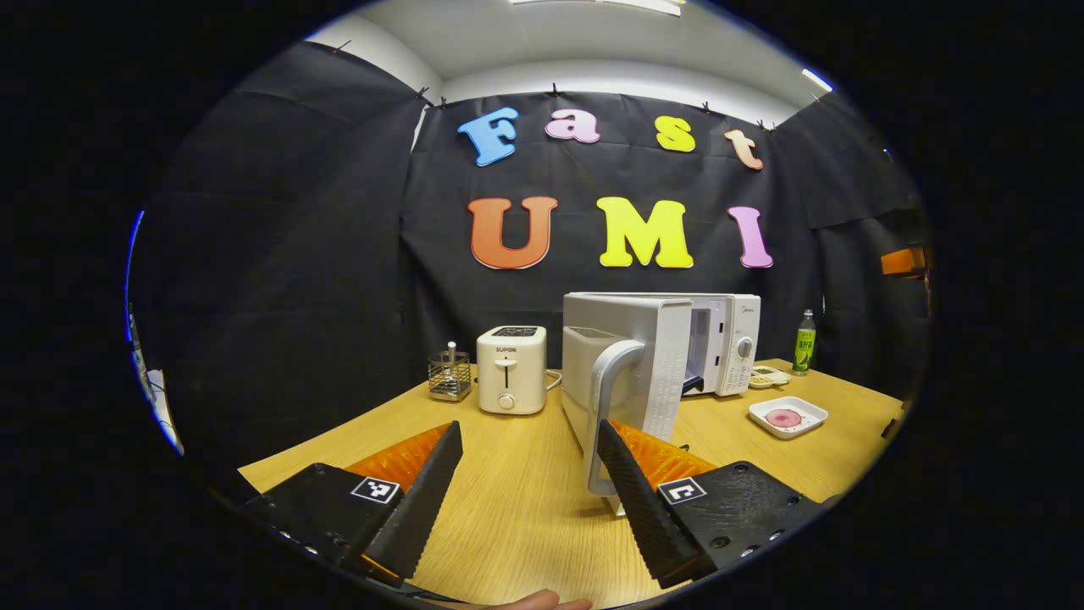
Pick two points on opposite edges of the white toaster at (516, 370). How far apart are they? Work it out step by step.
True size ≈ 11.9 cm
Opposite edges: (478, 370), (545, 370)
Apparent size = 545 - 478 = 67 px
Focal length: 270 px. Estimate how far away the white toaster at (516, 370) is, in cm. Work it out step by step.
Distance from the camera = focal length · true size / apparent size = 270 · 11.9 / 67 = 48.0 cm
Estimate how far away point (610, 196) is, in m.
0.861
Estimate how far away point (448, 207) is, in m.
0.880
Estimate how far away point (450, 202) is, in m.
0.881
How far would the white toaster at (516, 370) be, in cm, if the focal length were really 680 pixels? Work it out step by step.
Distance from the camera = focal length · true size / apparent size = 680 · 11.9 / 67 = 120.8 cm
